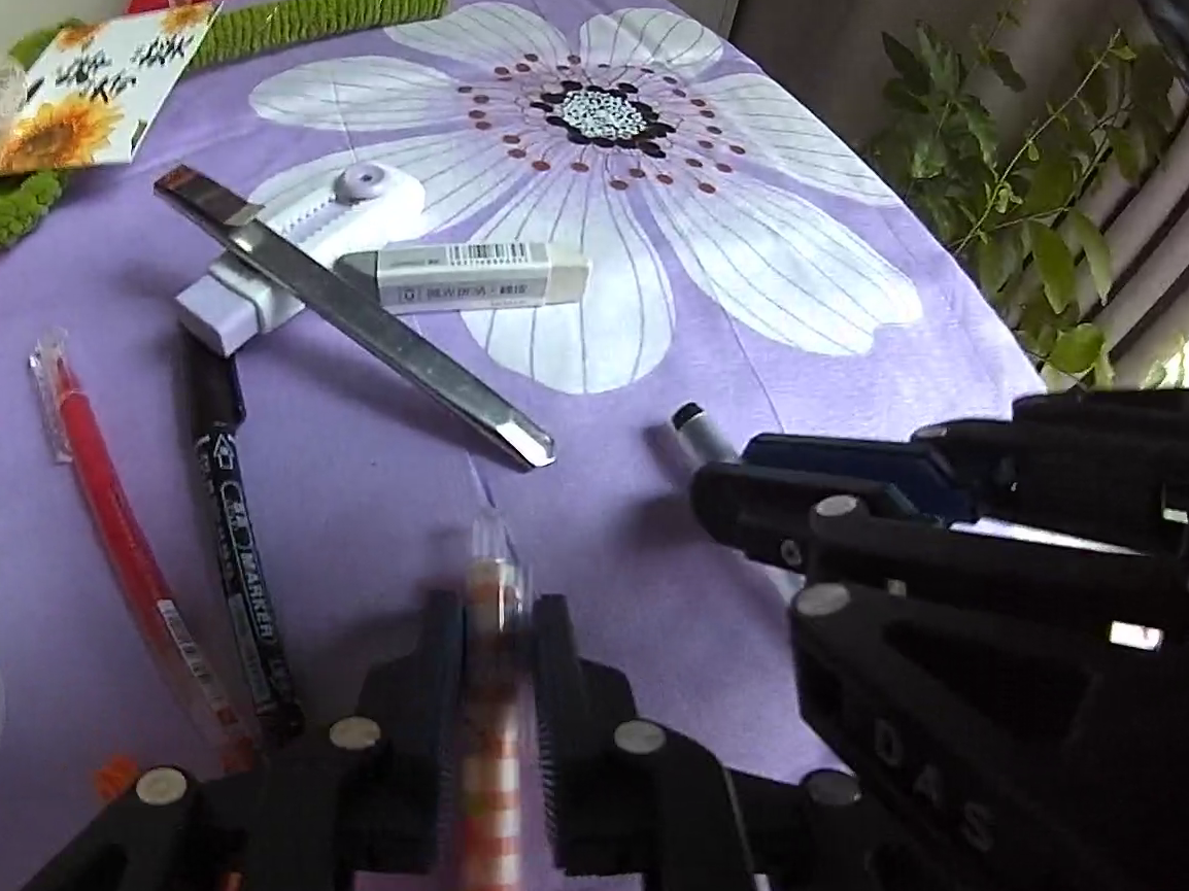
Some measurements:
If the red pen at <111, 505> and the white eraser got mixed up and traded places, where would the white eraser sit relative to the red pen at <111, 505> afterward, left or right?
left
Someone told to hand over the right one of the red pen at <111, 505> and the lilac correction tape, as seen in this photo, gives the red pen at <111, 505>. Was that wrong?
yes
